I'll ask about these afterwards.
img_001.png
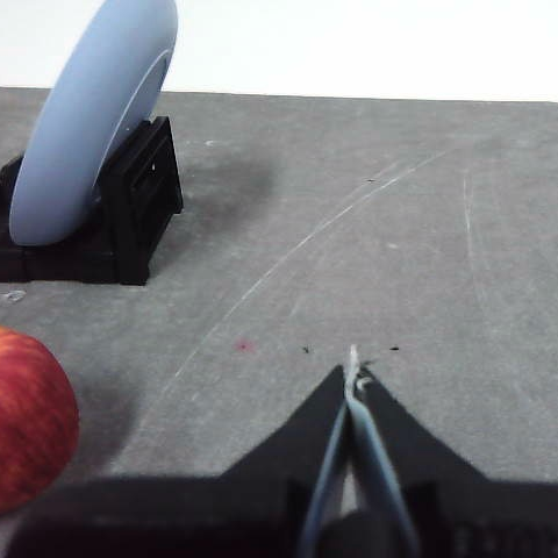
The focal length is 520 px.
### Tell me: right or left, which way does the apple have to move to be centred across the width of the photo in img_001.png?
right

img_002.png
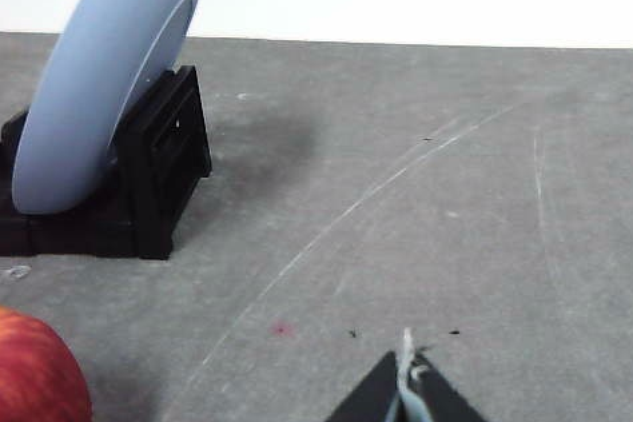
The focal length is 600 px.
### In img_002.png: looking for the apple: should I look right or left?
left

